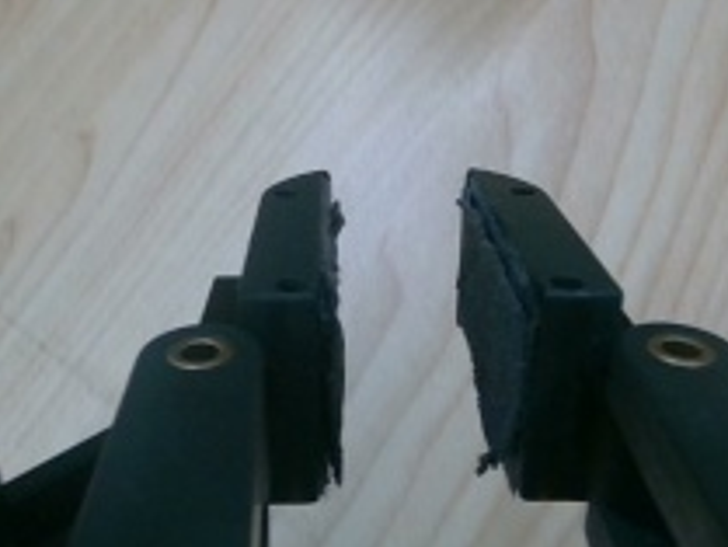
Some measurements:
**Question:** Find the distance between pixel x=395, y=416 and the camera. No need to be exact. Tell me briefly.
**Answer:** Close to 17 centimeters.

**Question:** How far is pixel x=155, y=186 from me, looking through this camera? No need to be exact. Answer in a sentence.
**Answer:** That's 21 centimeters.

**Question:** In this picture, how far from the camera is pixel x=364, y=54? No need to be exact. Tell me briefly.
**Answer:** About 21 centimeters from the camera.

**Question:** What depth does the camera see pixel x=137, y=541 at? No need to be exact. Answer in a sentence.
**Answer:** I'd estimate 5 centimeters.

